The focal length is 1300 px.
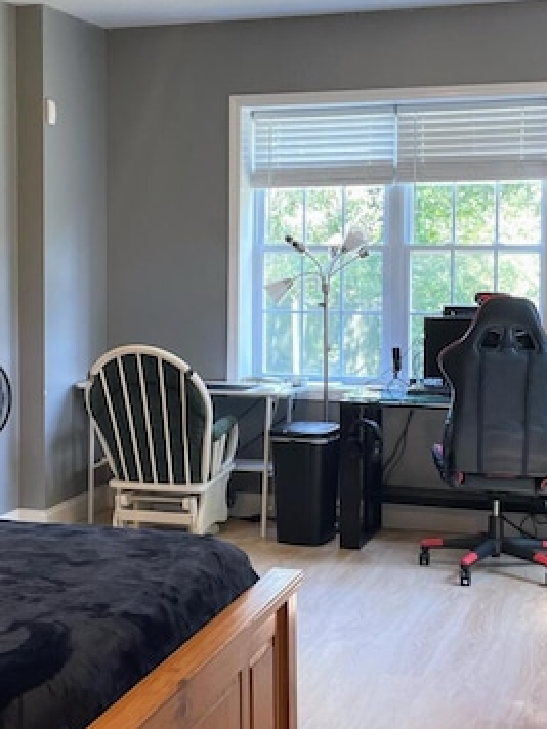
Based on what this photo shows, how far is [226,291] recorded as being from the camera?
664cm

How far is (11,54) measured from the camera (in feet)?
19.6

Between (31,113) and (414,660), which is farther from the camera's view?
(31,113)

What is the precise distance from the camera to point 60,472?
20.7 ft

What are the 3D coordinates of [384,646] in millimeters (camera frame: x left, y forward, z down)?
(-372, 4503, 957)

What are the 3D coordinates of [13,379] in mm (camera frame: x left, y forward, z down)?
(1237, 6102, 73)

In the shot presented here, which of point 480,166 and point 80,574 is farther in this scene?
point 480,166

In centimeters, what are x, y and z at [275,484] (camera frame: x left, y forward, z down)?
(0, 604, 55)

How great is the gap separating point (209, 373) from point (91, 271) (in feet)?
2.66

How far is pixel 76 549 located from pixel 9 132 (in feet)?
11.3

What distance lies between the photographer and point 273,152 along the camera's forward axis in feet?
21.7

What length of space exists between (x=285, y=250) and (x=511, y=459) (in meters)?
1.89

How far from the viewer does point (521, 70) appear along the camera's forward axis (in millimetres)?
6135

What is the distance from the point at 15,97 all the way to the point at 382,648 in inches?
123

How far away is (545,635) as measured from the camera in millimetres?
4662

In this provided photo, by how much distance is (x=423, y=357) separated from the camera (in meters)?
6.39

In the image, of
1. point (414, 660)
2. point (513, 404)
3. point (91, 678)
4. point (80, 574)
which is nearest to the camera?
point (91, 678)

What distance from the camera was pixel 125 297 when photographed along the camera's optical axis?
6812 millimetres

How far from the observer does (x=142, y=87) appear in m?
6.66

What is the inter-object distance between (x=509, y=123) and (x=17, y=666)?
4.65 metres

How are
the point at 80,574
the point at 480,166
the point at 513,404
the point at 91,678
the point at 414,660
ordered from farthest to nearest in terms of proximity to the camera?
the point at 480,166 > the point at 513,404 > the point at 414,660 > the point at 80,574 > the point at 91,678

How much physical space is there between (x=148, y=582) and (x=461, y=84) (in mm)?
4092

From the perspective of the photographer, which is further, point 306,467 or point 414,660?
point 306,467
